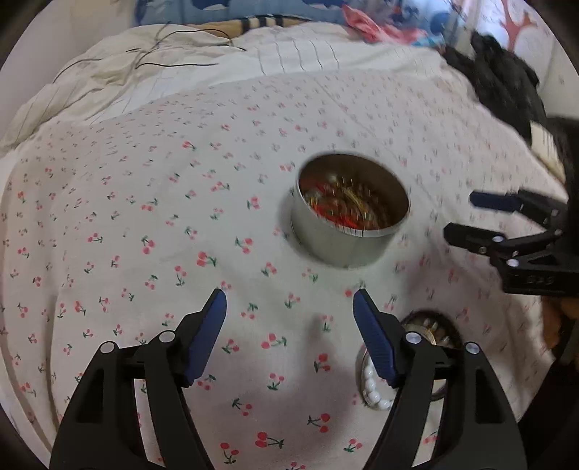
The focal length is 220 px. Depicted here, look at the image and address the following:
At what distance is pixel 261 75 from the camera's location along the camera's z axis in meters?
0.427

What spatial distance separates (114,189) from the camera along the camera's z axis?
205 millimetres

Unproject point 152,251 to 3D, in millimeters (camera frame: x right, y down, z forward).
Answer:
(-125, 14, 180)

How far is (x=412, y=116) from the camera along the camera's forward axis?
325mm

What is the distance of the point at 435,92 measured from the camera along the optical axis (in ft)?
1.383

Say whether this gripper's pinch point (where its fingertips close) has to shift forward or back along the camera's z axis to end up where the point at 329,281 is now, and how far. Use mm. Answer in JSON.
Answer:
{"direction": "forward", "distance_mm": 45}

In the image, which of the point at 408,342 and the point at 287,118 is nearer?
the point at 408,342

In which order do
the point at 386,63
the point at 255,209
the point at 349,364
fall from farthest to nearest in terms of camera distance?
the point at 386,63, the point at 255,209, the point at 349,364

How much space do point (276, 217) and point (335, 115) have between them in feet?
0.734

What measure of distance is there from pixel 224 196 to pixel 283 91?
269mm

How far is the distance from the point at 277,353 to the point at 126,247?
17.2 cm

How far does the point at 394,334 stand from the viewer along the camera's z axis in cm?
7.6

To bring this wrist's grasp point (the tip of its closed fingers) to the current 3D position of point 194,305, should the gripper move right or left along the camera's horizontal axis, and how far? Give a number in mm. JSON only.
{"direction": "left", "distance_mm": 76}

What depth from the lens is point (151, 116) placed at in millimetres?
315

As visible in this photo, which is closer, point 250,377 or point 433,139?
point 250,377

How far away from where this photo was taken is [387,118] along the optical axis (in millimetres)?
316

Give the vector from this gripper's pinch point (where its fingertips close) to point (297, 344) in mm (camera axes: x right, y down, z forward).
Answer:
(7, 44, 19)

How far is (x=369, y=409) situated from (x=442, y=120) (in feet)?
1.613

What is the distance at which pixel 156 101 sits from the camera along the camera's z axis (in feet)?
1.154

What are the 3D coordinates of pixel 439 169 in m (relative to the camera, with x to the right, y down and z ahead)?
(0.210, -0.093, 0.247)

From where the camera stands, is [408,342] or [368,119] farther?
[368,119]

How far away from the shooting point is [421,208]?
215mm

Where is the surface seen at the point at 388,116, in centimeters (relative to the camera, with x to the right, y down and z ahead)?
(17.5, -21.0, 32.2)

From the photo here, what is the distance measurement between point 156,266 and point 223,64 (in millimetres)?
531

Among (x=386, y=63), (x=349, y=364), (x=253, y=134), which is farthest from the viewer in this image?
(x=386, y=63)

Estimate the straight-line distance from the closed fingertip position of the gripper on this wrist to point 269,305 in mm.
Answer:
41

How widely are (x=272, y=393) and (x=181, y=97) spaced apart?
49.7cm
